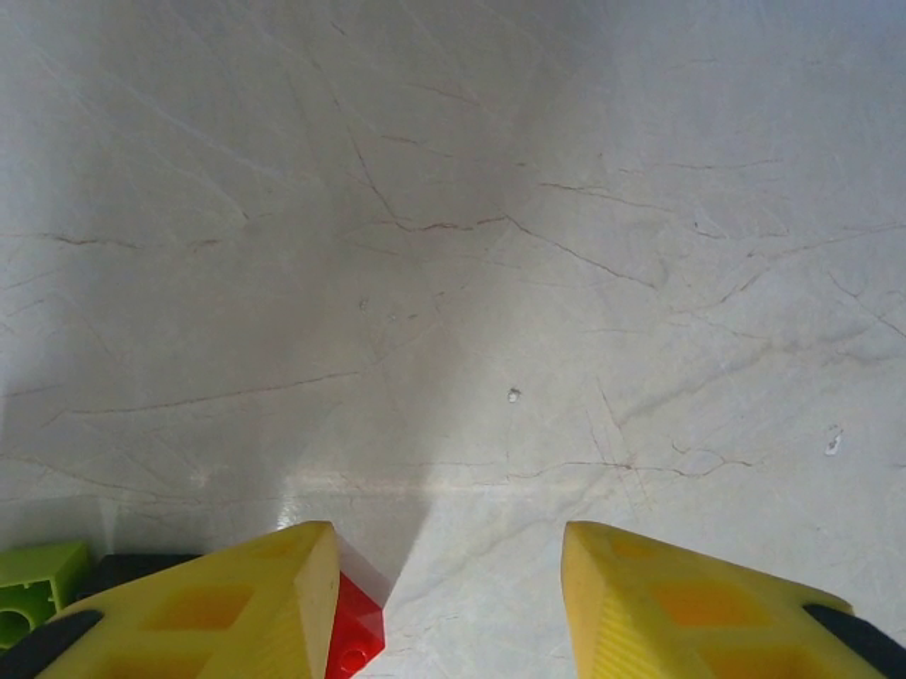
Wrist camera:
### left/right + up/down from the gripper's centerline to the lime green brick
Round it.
left 5 in and down 2 in

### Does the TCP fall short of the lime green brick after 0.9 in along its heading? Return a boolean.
true

